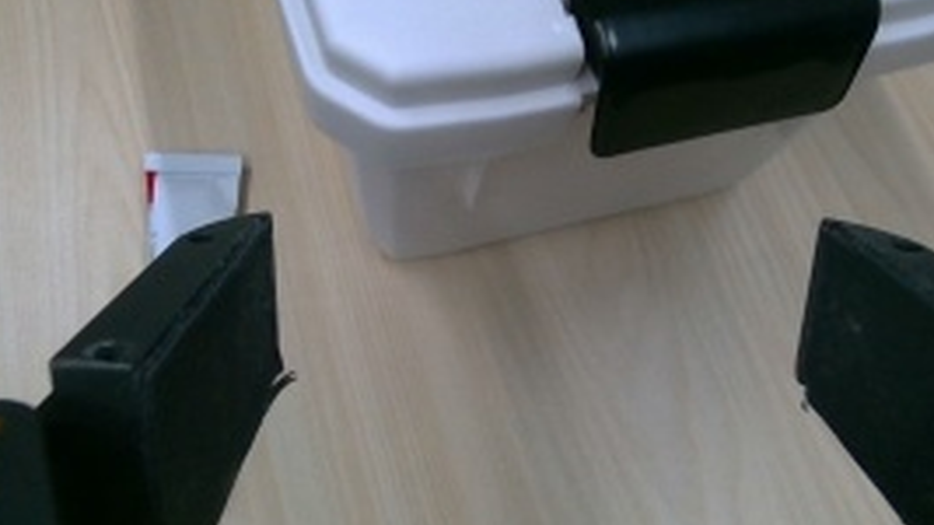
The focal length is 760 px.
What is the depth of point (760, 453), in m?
0.27
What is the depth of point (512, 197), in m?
0.24
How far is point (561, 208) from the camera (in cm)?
26.8
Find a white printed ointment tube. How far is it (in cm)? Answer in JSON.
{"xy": [194, 180], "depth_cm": 27.6}
